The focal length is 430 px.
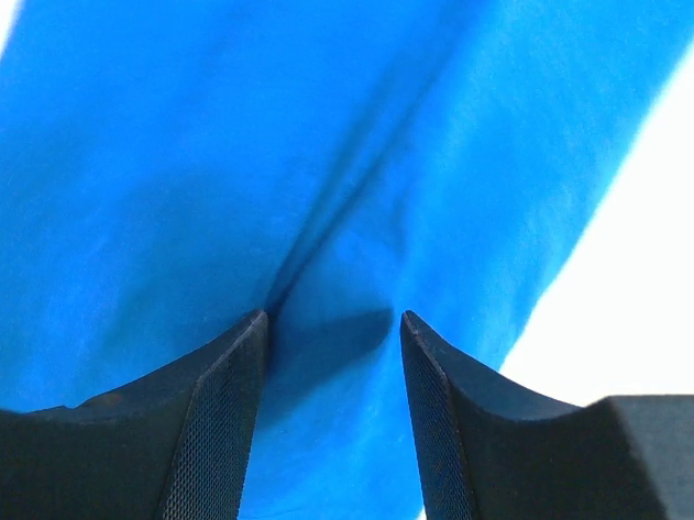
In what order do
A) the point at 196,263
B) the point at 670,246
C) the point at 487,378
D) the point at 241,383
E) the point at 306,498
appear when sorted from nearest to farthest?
1. the point at 487,378
2. the point at 241,383
3. the point at 196,263
4. the point at 306,498
5. the point at 670,246

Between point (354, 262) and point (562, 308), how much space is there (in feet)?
0.346

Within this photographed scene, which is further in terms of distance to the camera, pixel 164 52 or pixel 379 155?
pixel 379 155

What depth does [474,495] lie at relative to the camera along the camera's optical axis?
6.4 cm

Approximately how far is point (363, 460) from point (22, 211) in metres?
0.142

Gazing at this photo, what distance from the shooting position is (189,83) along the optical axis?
0.383 ft

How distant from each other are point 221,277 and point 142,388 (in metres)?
0.060

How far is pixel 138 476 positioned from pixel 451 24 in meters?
0.138

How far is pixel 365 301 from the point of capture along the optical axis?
0.151 metres

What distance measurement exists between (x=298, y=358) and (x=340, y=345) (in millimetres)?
15

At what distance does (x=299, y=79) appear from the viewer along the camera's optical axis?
0.407 ft

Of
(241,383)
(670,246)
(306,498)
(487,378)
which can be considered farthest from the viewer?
(670,246)

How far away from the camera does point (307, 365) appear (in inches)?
5.96

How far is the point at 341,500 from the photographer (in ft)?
0.565

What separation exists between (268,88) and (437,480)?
108 millimetres

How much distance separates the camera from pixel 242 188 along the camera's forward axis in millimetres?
131

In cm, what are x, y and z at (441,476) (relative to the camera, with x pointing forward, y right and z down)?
(8.0, 1.8, 4.1)

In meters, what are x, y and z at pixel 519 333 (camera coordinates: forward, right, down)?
(0.177, 0.071, 0.030)

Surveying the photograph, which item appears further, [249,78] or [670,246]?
[670,246]

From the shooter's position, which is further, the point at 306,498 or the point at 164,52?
the point at 306,498

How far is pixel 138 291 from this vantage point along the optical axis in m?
0.131

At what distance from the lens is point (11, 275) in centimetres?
12.0

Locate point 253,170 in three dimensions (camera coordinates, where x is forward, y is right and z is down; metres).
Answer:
(0.130, -0.028, -0.027)
